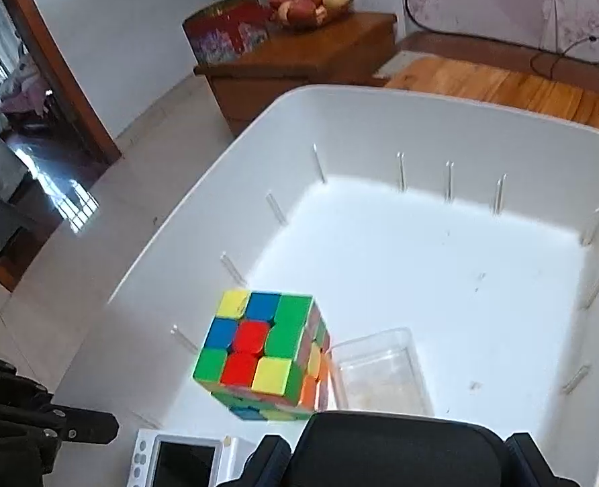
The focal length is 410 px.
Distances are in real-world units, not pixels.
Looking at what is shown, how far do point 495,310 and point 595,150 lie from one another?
122 millimetres

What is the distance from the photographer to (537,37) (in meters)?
1.01

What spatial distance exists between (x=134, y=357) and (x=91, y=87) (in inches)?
86.71

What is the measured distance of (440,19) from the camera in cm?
119.1

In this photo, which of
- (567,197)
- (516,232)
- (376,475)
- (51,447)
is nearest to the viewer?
(376,475)

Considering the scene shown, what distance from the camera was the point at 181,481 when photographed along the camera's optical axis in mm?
193

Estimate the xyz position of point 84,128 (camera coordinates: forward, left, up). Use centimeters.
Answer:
(199.2, 119.1, 67.1)

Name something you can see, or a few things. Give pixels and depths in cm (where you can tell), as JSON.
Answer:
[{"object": "puzzle cube", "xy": [258, 354], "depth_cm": 20.2}, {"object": "clear box", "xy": [383, 377]}]

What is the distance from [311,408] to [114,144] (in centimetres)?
225.0

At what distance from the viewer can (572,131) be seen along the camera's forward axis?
0.20 m

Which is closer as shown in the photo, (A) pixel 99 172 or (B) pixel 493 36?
(B) pixel 493 36

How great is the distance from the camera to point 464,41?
1156mm

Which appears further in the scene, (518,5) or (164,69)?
(164,69)

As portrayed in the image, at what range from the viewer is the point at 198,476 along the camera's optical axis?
0.19m

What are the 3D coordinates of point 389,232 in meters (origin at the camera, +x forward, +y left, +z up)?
(0.299, -0.065, 0.008)

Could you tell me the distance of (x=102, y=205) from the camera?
6.084 feet

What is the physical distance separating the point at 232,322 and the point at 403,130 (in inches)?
6.87

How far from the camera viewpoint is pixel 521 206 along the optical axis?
0.27 m
